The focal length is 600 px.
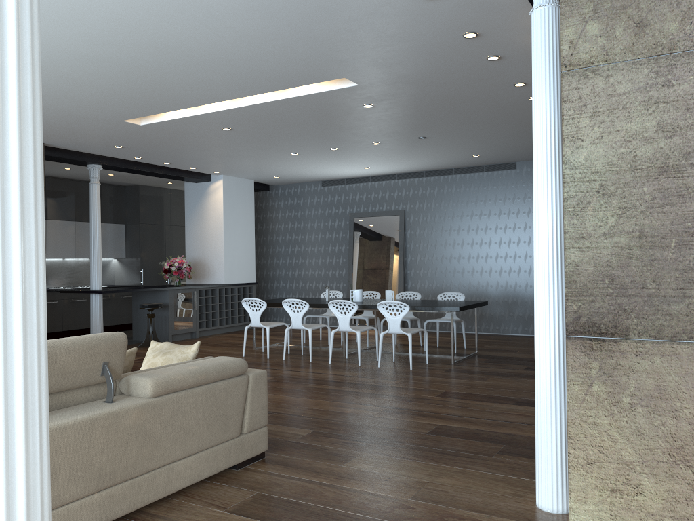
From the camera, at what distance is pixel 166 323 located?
33.5 ft

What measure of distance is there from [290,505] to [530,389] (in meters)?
3.54

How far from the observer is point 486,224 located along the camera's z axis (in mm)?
10658

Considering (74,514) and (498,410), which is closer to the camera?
(74,514)

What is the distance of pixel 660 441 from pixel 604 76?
1326 millimetres

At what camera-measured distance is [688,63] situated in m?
2.07

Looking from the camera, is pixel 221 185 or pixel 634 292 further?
pixel 221 185

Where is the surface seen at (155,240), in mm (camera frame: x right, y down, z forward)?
(-4079, -426, 12804)

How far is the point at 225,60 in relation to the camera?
501cm

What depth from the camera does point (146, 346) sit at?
9699mm

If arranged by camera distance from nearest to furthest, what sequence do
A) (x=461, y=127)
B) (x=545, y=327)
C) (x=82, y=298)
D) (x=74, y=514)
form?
(x=74, y=514)
(x=545, y=327)
(x=461, y=127)
(x=82, y=298)

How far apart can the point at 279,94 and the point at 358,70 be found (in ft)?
3.98

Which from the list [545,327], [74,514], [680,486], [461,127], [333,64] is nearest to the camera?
[680,486]

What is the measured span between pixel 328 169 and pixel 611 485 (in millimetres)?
9108

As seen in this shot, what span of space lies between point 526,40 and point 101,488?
165 inches

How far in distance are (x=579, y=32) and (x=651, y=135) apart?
48cm

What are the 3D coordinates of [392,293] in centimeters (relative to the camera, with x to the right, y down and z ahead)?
(64, 46, 839)

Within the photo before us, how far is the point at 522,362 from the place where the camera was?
7.61 meters

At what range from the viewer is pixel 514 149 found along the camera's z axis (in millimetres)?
9239

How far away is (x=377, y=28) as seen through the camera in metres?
4.37

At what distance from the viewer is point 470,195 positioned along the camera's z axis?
1081cm

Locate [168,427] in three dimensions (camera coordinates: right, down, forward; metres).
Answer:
(-0.97, 0.90, 3.26)

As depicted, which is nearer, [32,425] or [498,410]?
[32,425]
